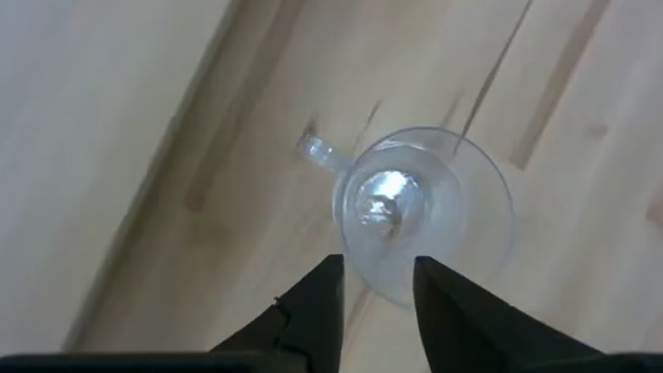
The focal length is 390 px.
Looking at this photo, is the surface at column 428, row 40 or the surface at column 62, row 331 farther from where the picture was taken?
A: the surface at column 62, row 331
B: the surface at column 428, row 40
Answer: B
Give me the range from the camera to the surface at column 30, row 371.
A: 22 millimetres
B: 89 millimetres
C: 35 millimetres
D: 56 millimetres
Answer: C
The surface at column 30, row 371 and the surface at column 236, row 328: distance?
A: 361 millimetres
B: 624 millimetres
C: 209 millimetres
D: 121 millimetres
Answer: C
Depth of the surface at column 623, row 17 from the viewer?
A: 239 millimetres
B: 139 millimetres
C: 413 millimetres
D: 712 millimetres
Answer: A
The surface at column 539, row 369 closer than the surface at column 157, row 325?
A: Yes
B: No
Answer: A
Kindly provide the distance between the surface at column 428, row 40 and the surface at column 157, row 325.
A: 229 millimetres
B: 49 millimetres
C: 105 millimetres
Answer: A
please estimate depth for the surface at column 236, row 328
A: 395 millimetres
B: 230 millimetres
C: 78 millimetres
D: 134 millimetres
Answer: B
